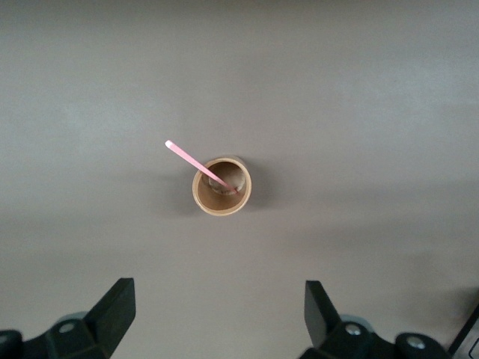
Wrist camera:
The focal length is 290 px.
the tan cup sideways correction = 0.9 in left
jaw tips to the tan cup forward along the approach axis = 11.8 in
